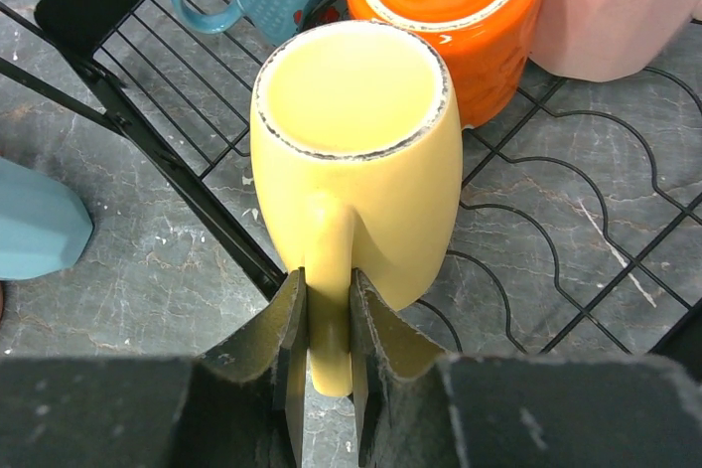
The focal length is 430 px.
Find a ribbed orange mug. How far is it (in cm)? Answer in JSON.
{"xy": [475, 25], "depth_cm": 16.5}
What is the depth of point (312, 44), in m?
0.129
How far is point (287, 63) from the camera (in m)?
0.127
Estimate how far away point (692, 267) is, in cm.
22.7
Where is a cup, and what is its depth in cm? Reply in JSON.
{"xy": [604, 30], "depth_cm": 19.2}
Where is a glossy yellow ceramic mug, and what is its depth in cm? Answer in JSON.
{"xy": [358, 139], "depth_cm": 11.7}
